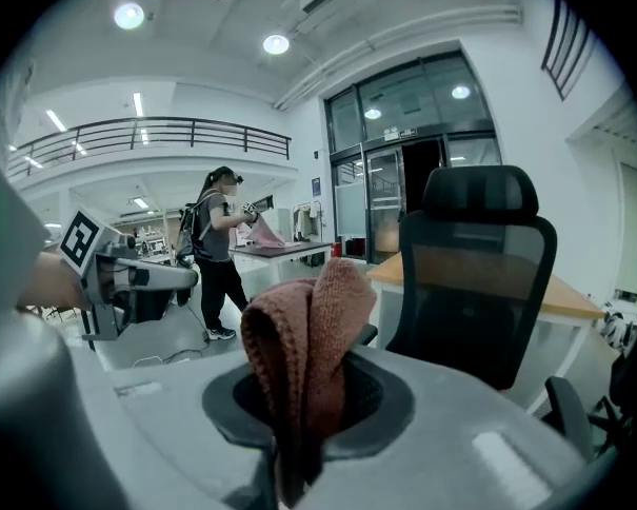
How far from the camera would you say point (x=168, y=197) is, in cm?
Estimated at 304.6 centimeters.

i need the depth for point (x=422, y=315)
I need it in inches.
About 17.6 inches.

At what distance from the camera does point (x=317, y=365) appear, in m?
Close to 0.074 meters.

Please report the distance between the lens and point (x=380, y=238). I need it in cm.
Roughly 323.9 centimeters.

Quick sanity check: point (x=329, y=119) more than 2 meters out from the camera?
yes

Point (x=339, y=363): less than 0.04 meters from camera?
no

